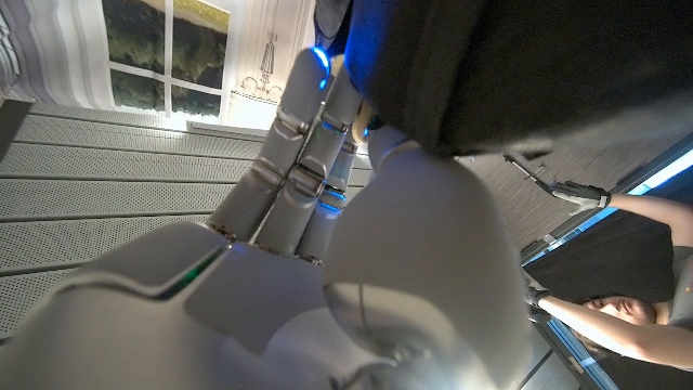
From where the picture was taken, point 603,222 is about 1.45 meters away.
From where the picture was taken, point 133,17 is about 0.38 meters away.
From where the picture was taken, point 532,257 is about 1.71 meters away.
